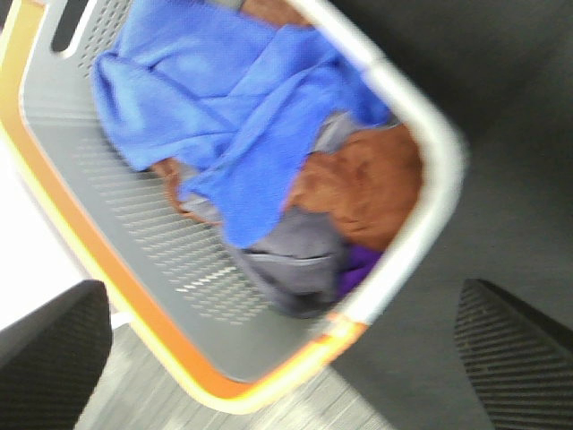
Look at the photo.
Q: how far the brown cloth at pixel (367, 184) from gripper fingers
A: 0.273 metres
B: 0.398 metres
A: A
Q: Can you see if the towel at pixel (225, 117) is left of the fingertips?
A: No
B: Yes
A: B
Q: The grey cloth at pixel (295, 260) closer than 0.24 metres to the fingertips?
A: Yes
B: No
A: B
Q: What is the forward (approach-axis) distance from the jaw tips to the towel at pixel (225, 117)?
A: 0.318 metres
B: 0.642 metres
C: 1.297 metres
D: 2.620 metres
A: A
